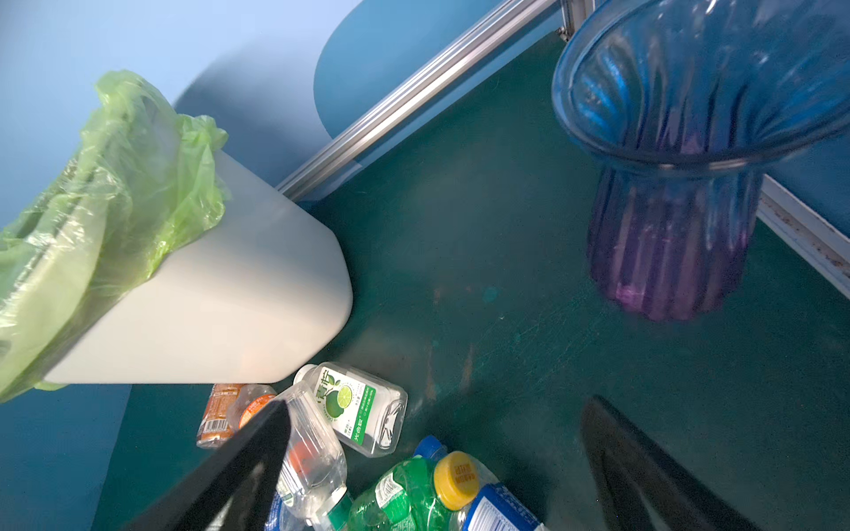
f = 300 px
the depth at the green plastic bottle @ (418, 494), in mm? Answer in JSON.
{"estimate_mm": 232}

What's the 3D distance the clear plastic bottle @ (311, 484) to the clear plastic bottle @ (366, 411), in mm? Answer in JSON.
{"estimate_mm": 75}

